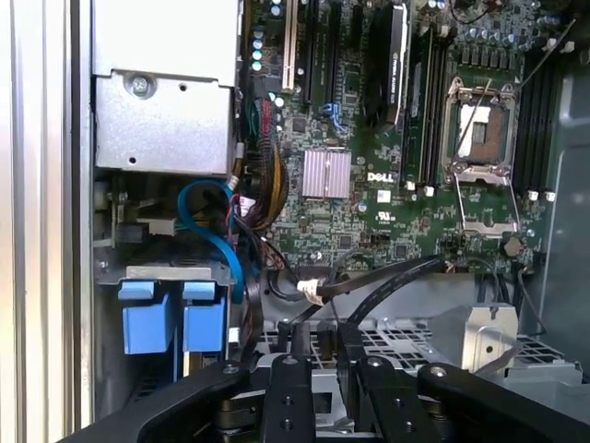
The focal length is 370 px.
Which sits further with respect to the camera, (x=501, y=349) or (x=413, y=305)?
(x=413, y=305)

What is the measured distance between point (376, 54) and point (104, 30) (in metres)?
0.204

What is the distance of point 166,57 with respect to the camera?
0.172 meters

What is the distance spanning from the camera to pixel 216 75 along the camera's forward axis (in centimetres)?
17.7

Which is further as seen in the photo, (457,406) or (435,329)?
(435,329)

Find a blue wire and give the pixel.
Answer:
(216, 239)

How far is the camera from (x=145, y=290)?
18.8 centimetres

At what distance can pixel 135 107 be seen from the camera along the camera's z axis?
0.173m

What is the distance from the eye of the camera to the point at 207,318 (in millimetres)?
199

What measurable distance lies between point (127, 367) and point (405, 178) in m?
0.279

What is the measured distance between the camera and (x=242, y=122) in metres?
0.312

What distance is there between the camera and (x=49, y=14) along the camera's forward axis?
1.004 feet

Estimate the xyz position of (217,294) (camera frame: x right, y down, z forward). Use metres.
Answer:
(-0.044, 0.039, 0.206)

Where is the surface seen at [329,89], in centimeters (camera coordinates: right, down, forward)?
(3.0, -12.2, 32.5)

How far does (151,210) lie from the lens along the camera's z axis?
249 millimetres

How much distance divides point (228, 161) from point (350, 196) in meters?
0.182

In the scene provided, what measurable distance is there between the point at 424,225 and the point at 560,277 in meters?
0.155

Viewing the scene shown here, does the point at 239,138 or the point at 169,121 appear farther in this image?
the point at 239,138
